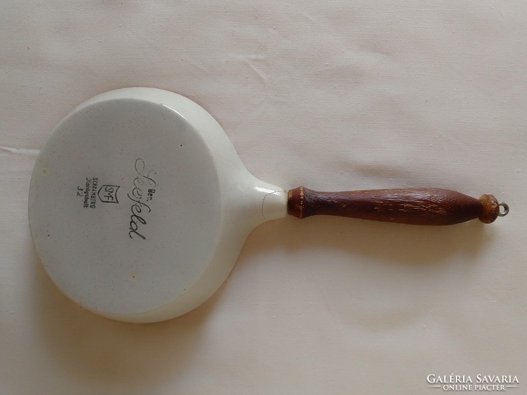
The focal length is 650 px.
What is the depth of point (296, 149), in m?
0.477
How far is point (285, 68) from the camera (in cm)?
48.1
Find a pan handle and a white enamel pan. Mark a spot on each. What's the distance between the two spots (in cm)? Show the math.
Pan handle: pixel (398, 206), depth ~ 44.6 cm
White enamel pan: pixel (174, 206), depth ~ 44.7 cm
Gap across the image ~ 15.4 cm
Depth gap = 44.7 - 44.6 = 0.1 cm
Total distance = sqrt(gap across the image**2 + depth gap**2) = sqrt(15.4**2 + 0.1**2) = 15.4 cm
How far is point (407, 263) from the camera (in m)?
0.471
